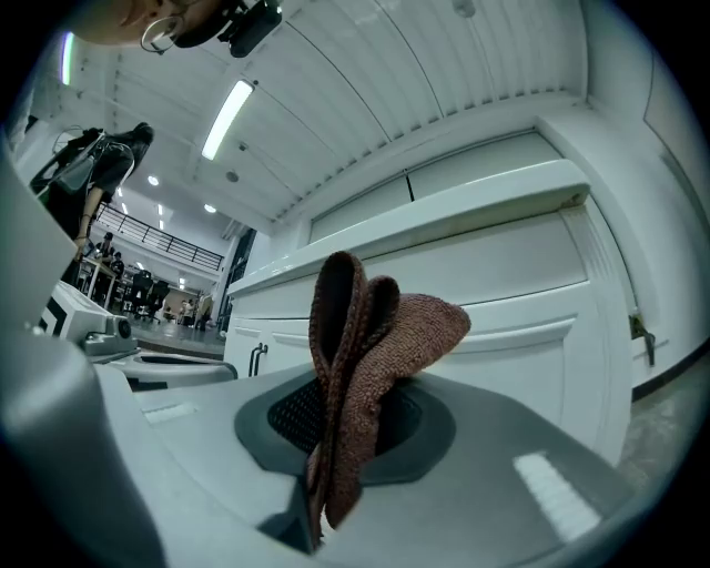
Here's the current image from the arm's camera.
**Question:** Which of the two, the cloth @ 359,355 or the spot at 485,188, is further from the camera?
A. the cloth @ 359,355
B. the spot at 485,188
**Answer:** B

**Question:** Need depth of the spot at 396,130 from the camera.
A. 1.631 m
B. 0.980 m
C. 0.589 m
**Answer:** A

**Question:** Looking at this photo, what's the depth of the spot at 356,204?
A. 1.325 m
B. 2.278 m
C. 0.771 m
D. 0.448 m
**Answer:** B

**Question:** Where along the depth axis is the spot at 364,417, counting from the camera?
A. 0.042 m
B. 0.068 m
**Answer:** B

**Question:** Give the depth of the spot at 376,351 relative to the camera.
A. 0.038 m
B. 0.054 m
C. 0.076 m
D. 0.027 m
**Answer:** C

